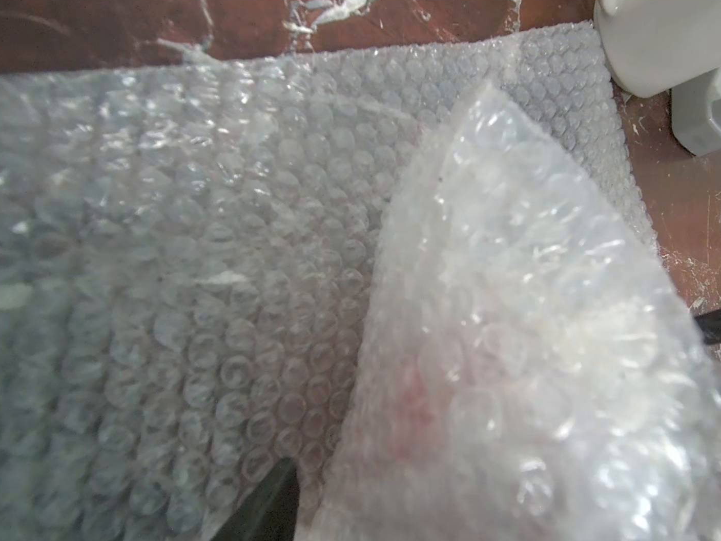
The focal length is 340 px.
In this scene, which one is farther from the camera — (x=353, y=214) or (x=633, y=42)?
(x=633, y=42)

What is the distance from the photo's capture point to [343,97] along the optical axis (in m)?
0.138

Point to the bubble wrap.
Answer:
[532,315]

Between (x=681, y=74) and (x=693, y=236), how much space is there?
127 millimetres

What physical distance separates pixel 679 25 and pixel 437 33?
0.145 m

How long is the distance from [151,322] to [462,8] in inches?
7.24

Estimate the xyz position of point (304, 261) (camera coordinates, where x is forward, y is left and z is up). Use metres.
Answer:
(0.128, 0.019, 0.003)

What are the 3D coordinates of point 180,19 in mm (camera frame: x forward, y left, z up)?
(120, 56, 75)

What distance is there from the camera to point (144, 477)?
0.107m

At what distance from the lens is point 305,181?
0.130 m

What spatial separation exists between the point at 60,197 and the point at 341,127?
0.283ft

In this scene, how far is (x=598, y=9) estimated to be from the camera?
0.650 feet

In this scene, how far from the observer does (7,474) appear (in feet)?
0.321

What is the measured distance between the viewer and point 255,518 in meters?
0.075

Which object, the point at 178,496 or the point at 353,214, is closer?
the point at 178,496

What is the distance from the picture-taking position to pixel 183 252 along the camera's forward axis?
0.115m

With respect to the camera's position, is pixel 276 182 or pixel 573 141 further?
pixel 573 141

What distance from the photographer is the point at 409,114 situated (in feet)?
0.489
